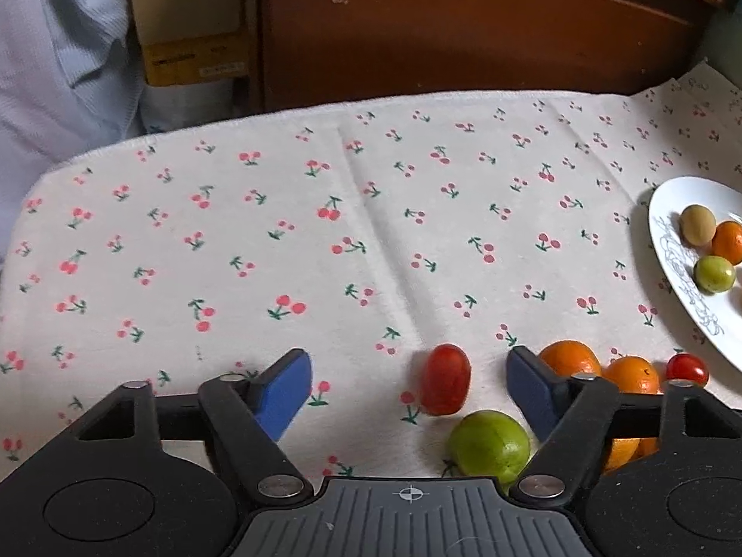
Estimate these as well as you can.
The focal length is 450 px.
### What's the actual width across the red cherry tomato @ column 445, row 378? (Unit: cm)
2.1cm.

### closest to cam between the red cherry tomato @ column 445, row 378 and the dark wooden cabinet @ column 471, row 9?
The red cherry tomato.

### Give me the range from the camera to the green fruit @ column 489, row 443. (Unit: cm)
15.1cm.

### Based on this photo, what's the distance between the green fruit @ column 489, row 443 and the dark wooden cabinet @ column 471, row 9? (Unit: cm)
32.1cm.

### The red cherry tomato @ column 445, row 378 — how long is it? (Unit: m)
0.031m.

